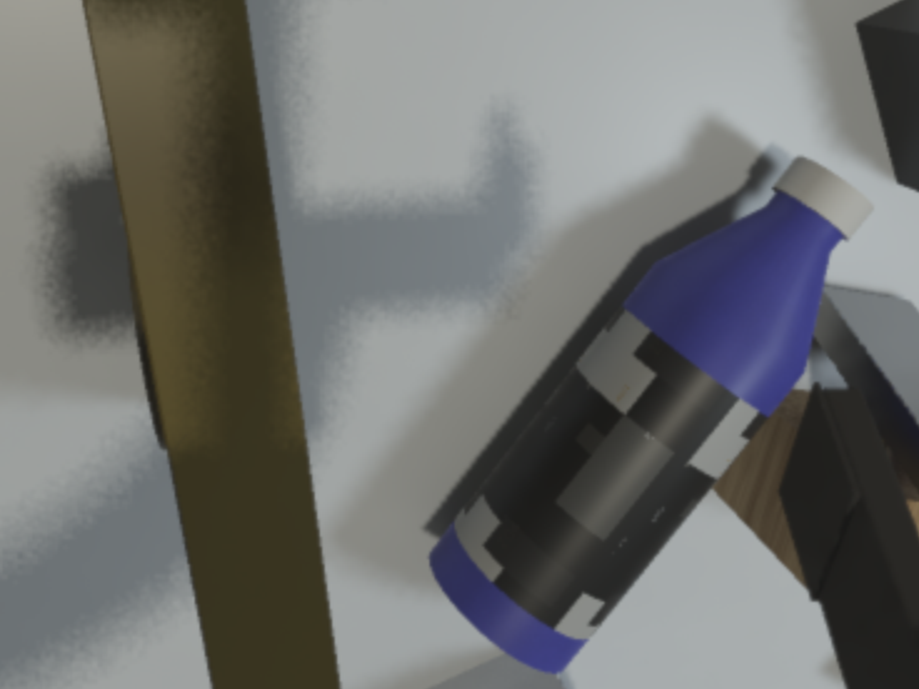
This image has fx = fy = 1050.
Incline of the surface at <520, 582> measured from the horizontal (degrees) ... 35
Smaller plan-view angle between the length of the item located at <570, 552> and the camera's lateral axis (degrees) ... 52
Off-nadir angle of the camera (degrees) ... 28
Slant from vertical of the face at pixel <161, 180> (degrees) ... 90
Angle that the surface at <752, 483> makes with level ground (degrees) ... 90
